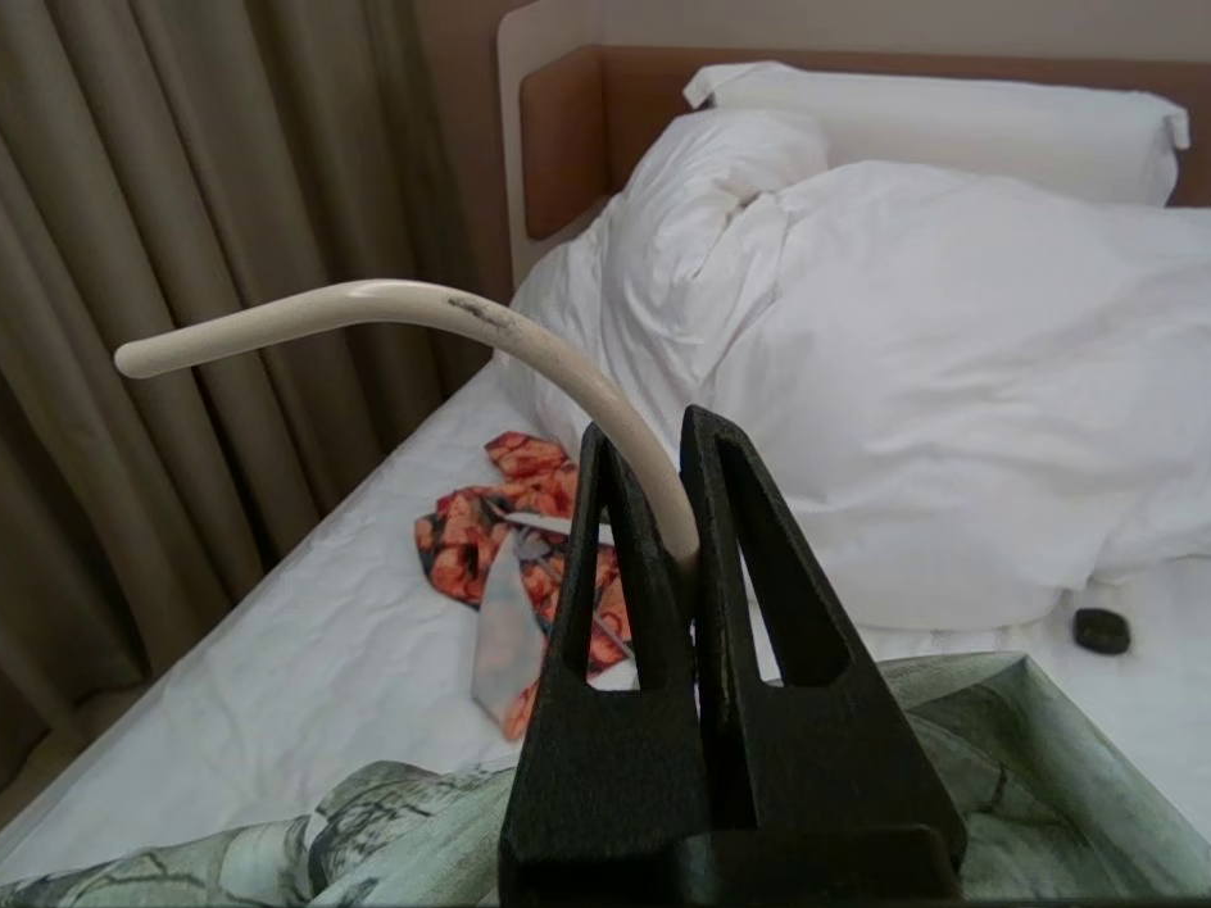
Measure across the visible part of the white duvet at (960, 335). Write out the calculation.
Actual size: about 54.4 cm
Endpoints: (894, 626), (996, 178)
Size in pixels = sqrt((996 - 894)^2 + (626 - 178)^2) = 459 px
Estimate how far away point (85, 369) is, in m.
1.341
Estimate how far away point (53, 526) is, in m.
1.472
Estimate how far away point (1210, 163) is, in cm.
124.6
